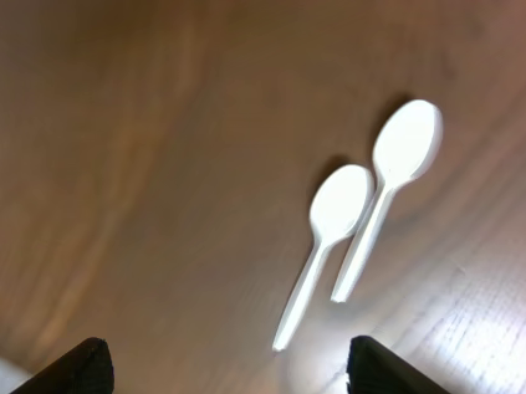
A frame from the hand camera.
[request] How much further along its pointing direction must the tool tip go to reach the level of the spoon at <409, 137>? Reply in plain English.
[reply] Looks like 23.9 centimeters.
[request] How far left or right should I steer the arm to line up with the spoon at <409, 137>? Reply in plain English.
[reply] Best guess: 14.3 centimeters to the right.
